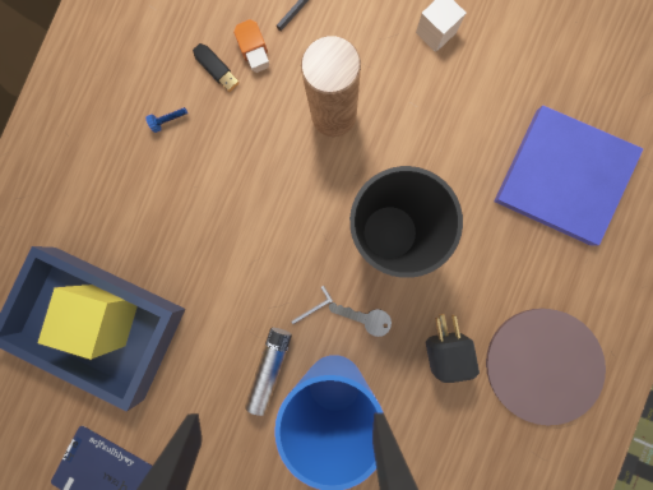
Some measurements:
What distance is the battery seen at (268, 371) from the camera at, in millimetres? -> about 277 mm
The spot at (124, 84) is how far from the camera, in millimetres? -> about 314 mm
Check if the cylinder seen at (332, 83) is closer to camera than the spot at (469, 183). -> yep
